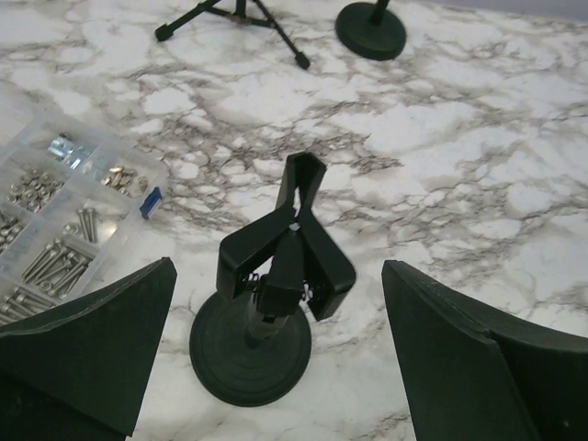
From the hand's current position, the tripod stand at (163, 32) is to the left.
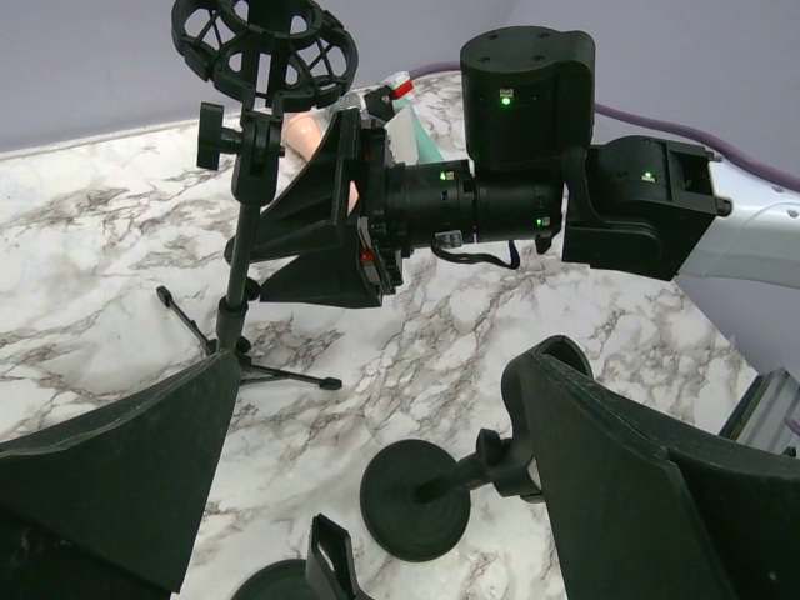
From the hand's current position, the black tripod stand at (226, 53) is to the left.
